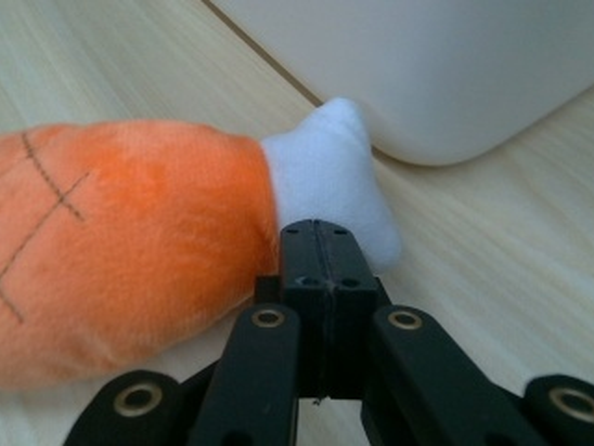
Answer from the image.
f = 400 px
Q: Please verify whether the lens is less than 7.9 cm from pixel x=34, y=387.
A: no
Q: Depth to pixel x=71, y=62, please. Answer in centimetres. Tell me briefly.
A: Along the camera's viewing axis, pixel x=71, y=62 is 19.4 cm out.
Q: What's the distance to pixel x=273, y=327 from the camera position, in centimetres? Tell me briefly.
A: The camera is separated from pixel x=273, y=327 by 6.7 cm.
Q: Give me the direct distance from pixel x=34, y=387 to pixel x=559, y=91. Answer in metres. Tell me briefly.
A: Pixel x=34, y=387 and pixel x=559, y=91 sit about 0.210 m from each other.
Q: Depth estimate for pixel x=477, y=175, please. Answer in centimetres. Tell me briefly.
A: Pixel x=477, y=175 is at a depth of 16.2 cm.
